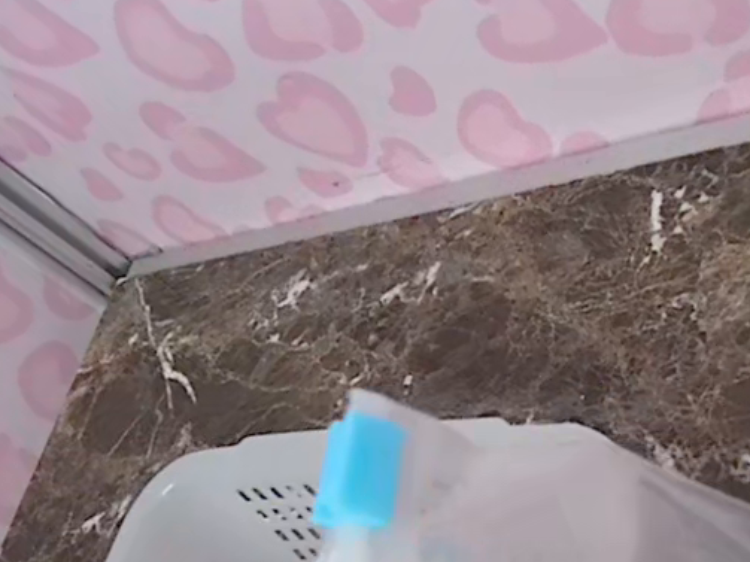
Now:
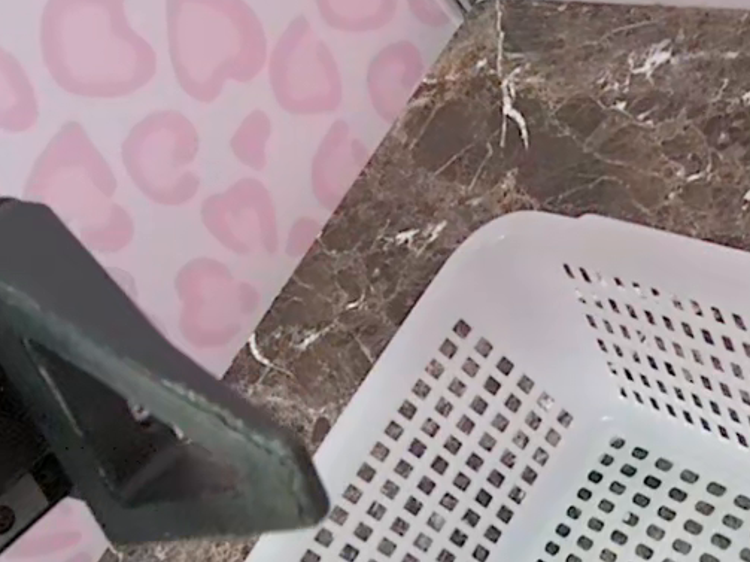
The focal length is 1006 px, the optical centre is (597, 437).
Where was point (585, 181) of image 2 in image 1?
[257, 414]
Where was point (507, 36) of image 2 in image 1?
[154, 307]
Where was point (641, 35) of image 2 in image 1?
[279, 271]
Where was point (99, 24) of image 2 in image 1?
out of view
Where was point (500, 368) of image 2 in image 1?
out of view
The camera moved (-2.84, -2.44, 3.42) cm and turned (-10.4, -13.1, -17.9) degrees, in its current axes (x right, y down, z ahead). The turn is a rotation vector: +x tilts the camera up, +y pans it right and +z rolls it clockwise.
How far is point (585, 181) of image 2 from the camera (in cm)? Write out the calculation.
Same point in image 1: (257, 414)
Lens distortion: small, but non-square pixels can throw off triangulation
Depth by eye ≈ 59.7 cm
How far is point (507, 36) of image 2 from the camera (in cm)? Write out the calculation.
Same point in image 1: (154, 307)
Lens distortion: small, but non-square pixels can throw off triangulation
Depth by eye ≈ 71.6 cm
